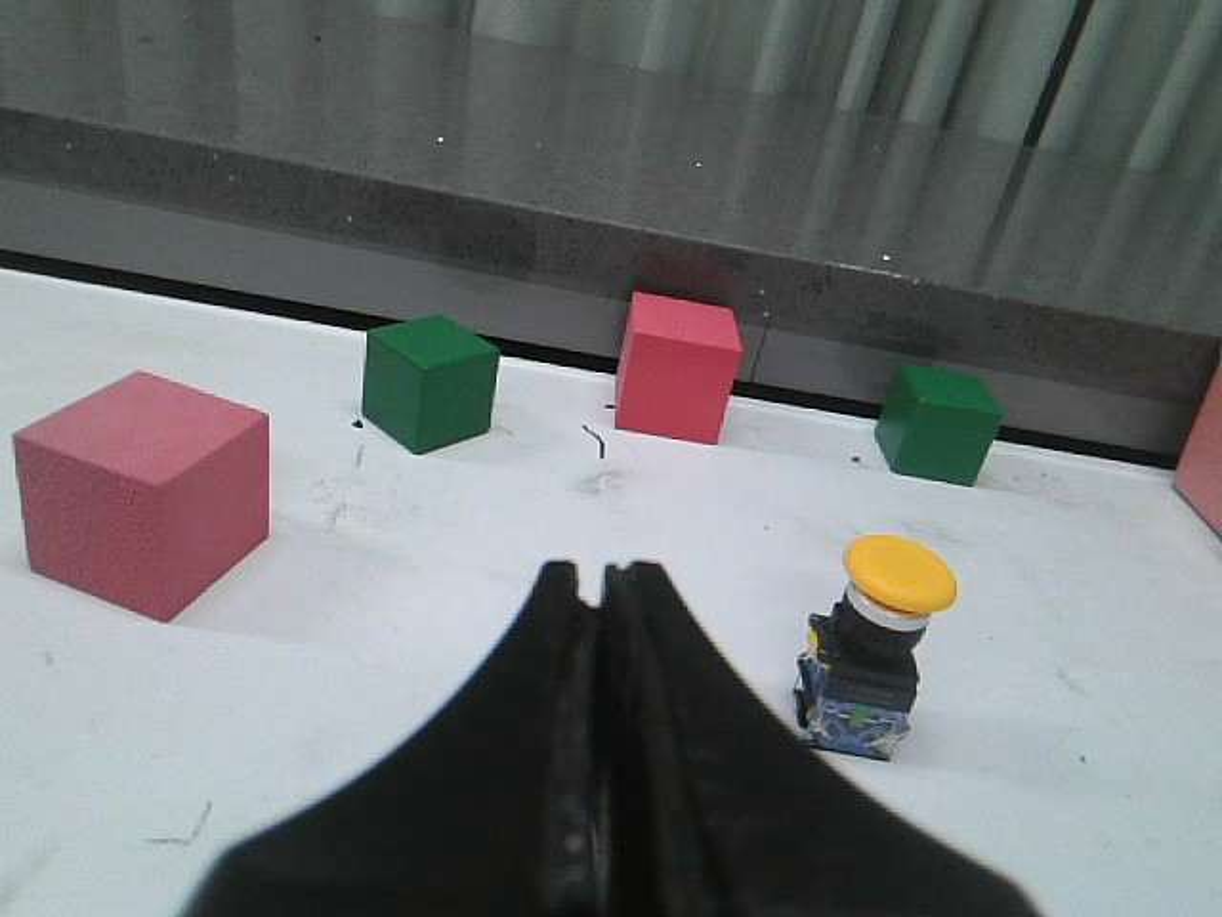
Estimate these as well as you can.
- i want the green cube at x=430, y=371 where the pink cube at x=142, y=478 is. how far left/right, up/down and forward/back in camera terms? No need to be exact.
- Left 3 inches, down 2 inches, back 5 inches.
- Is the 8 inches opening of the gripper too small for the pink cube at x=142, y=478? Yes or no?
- No.
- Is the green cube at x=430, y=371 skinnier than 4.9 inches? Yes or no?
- Yes.
